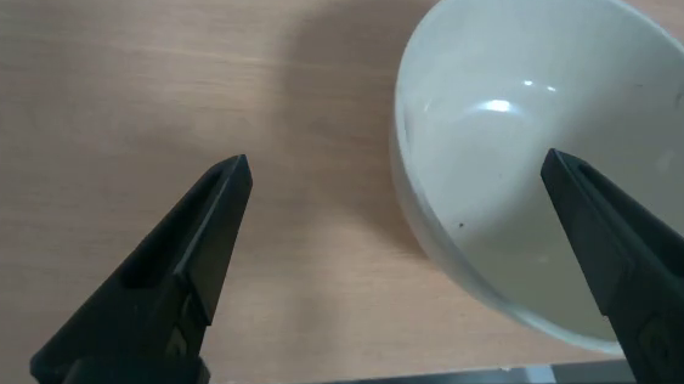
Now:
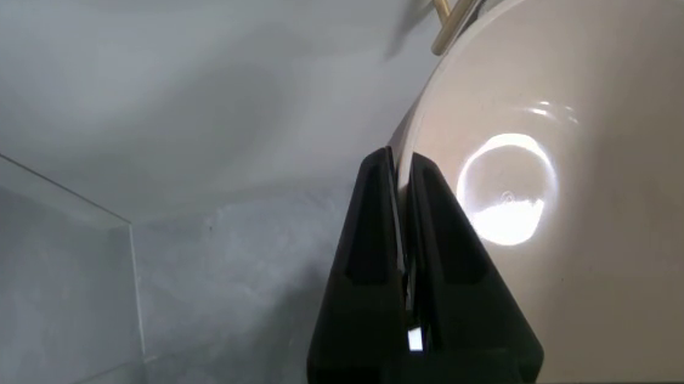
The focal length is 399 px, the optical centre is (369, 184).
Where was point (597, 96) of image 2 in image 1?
out of view
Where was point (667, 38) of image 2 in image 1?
out of view
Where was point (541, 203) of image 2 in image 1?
out of view
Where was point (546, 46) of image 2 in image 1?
out of view
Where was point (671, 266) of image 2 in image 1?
out of view
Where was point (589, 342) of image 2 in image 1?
out of view
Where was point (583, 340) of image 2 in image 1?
out of view
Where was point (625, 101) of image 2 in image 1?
out of view
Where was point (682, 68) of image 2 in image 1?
out of view
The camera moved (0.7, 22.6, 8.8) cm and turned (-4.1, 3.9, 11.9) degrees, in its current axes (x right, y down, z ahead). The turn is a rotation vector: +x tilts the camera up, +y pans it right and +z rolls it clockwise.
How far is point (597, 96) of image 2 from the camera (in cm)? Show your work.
Same point in image 1: out of view, so can't triangulate
Depth by eye ≈ 16.4 cm
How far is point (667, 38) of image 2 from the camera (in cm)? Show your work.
Same point in image 1: out of view, so can't triangulate
Depth by eye ≈ 13.9 cm
